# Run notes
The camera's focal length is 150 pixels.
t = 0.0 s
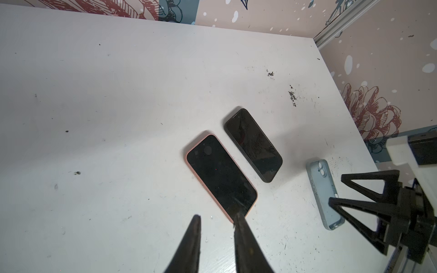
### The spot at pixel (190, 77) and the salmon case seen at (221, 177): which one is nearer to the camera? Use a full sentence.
Checking the spot at pixel (190, 77) against the salmon case seen at (221, 177), the one with less depth is the salmon case seen at (221, 177).

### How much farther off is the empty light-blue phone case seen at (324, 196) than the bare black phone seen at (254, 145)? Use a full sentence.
The additional distance from the camera to the empty light-blue phone case seen at (324, 196), beyond the bare black phone seen at (254, 145), is 5.3 cm.

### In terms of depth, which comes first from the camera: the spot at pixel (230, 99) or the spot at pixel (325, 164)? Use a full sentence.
Looking at the spot at pixel (230, 99) and the spot at pixel (325, 164), the camera sits closer to the spot at pixel (230, 99).

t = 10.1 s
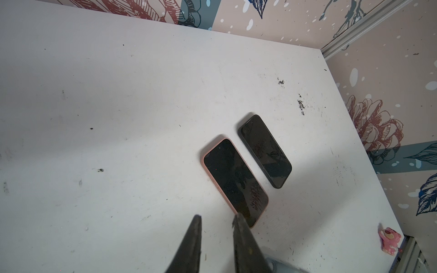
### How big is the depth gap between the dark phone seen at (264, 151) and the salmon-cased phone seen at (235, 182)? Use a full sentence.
The depth of the dark phone seen at (264, 151) exceeds that of the salmon-cased phone seen at (235, 182) by 5.5 cm.

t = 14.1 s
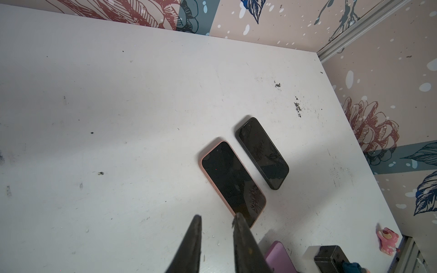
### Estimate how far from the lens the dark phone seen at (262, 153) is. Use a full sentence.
From the lens, the dark phone seen at (262, 153) is about 34.1 cm away.

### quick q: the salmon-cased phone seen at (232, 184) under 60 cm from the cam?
Yes

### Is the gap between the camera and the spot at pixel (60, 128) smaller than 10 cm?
No

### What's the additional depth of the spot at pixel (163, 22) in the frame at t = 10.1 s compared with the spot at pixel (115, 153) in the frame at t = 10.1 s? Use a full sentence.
Seen from the camera, the spot at pixel (163, 22) in the frame at t = 10.1 s lies further off than the spot at pixel (115, 153) in the frame at t = 10.1 s by about 10.3 cm.

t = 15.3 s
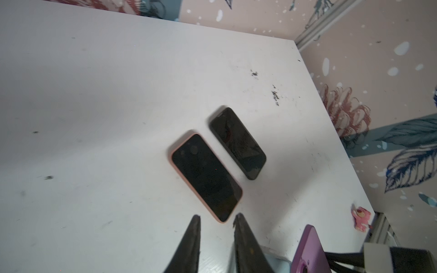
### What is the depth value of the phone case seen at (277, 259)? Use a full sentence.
The camera's distance to the phone case seen at (277, 259) comes out to 30.6 cm.

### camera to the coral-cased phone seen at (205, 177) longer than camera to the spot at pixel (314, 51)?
No

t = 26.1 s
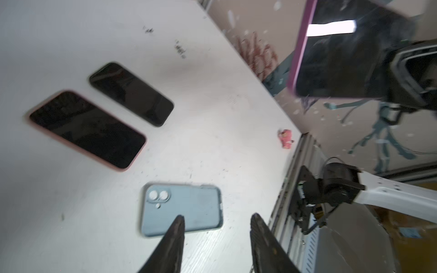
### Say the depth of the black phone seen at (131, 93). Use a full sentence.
From where the picture was taken, the black phone seen at (131, 93) is about 31.3 cm away.

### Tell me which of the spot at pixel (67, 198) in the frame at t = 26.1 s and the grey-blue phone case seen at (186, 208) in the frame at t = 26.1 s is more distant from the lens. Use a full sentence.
In terms of distance to the camera, between the spot at pixel (67, 198) in the frame at t = 26.1 s and the grey-blue phone case seen at (186, 208) in the frame at t = 26.1 s the larger belongs to the grey-blue phone case seen at (186, 208) in the frame at t = 26.1 s.

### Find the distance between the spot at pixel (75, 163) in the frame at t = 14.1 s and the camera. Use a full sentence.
The image puts the spot at pixel (75, 163) in the frame at t = 14.1 s at a depth of 20.4 cm.

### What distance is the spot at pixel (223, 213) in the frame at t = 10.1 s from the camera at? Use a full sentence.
The spot at pixel (223, 213) in the frame at t = 10.1 s is at a depth of 26.5 cm.

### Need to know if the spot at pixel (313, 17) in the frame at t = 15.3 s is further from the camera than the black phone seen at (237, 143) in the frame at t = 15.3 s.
Yes

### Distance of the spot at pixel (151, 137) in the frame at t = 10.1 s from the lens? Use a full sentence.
The z-distance from the camera to the spot at pixel (151, 137) in the frame at t = 10.1 s is 24.8 cm.

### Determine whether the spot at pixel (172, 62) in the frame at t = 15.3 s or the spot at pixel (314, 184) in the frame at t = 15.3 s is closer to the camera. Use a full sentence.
Of the spot at pixel (314, 184) in the frame at t = 15.3 s and the spot at pixel (172, 62) in the frame at t = 15.3 s, the one nearer the lens is the spot at pixel (172, 62) in the frame at t = 15.3 s.

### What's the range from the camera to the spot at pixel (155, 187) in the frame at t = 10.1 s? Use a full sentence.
Seen from the camera, the spot at pixel (155, 187) in the frame at t = 10.1 s lies at a depth of 23.1 cm.

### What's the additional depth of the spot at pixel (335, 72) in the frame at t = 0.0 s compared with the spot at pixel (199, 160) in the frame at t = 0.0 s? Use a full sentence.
The offset in depth of the spot at pixel (335, 72) in the frame at t = 0.0 s relative to the spot at pixel (199, 160) in the frame at t = 0.0 s is 37.0 cm.

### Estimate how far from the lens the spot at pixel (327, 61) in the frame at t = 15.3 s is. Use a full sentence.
The range from the camera to the spot at pixel (327, 61) in the frame at t = 15.3 s is 62.6 cm.

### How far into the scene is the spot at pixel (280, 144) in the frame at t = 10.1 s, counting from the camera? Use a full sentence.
Along the camera's viewing axis, the spot at pixel (280, 144) in the frame at t = 10.1 s is 37.6 cm out.

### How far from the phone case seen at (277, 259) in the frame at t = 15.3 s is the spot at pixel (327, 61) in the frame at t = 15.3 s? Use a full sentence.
The spot at pixel (327, 61) in the frame at t = 15.3 s and the phone case seen at (277, 259) in the frame at t = 15.3 s are 68.9 cm apart.

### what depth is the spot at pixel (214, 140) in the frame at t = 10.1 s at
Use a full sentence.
Measured from the camera, the spot at pixel (214, 140) in the frame at t = 10.1 s is 29.8 cm away.

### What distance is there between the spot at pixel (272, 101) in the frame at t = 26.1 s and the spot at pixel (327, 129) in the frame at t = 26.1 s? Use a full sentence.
Going straight from the spot at pixel (272, 101) in the frame at t = 26.1 s to the spot at pixel (327, 129) in the frame at t = 26.1 s covers 26.0 cm.

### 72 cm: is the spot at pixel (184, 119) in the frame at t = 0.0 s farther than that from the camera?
No

